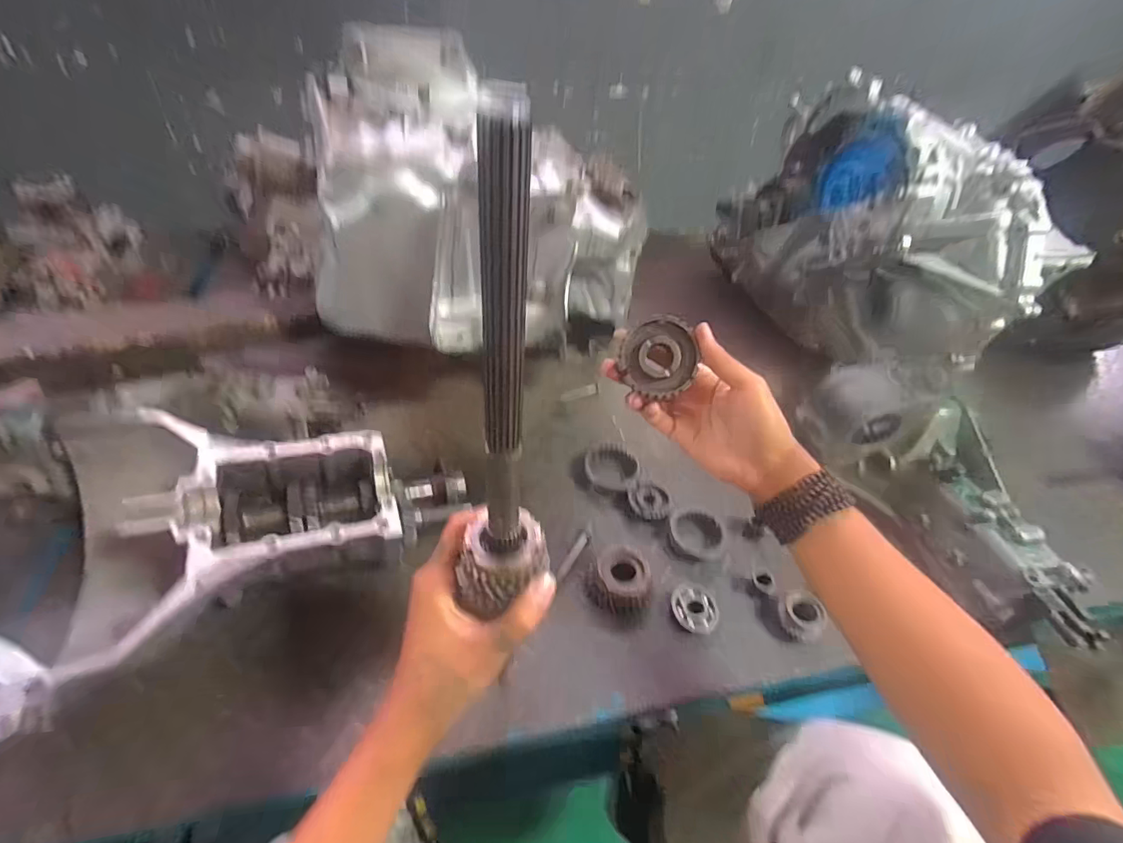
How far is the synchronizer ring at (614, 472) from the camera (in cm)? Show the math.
Opposite edges: (582, 469), (640, 469)
Physical span: about 8.3 cm
Span in the image = 640 - 582 = 58 px
Focal length: about 480 px
Depth = focal length * physical span / span in the image = 480 * 8.3 / 58 = 68.7 cm
